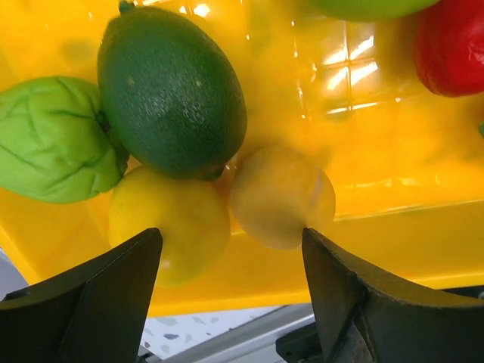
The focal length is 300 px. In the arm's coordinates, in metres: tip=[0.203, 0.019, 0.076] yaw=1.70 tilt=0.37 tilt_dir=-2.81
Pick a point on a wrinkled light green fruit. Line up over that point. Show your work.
Wrinkled light green fruit: at (49, 140)
Going straight down, the gripper lands at: (234, 211)
Error right in the picture: about -0.083 m
Error up in the picture: about 0.044 m
Picture right, in the arm's axes = (cos(yaw), sin(yaw)) = (cos(1.70), sin(1.70)) = (-0.129, 0.992)
Picture up, in the arm's axes = (-sin(yaw), cos(yaw)) = (-0.992, -0.129)
Move = error right * picture right + error up * picture up = -0.083 * (-0.129, 0.992) + 0.044 * (-0.992, -0.129) = (-0.033, -0.088) m
New position = tip + move = (0.203, 0.019) + (-0.033, -0.088) = (0.170, -0.069) m
Distance to move = sqrt((-0.033)^2 + (-0.088)^2) = 0.094 m
Lined up before moving (within 0.02 m)? 0.094 >= 0.02, so no
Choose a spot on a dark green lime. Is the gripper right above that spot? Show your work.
Dark green lime: at (172, 91)
Going straight down, the gripper lands at: (234, 211)
Error right in the picture: about -0.023 m
Error up in the picture: about 0.068 m
Picture right, in the arm's axes = (cos(yaw), sin(yaw)) = (cos(1.70), sin(1.70)) = (-0.129, 0.992)
Picture up, in the arm's axes = (-sin(yaw), cos(yaw)) = (-0.992, -0.129)
Move = error right * picture right + error up * picture up = -0.023 * (-0.129, 0.992) + 0.068 * (-0.992, -0.129) = (-0.064, -0.032) m
New position = tip + move = (0.203, 0.019) + (-0.064, -0.032) = (0.139, -0.013) m
Distance to move = sqrt((-0.064)^2 + (-0.032)^2) = 0.072 m
Lined up (within 0.02 m)? 0.072 >= 0.02, so no
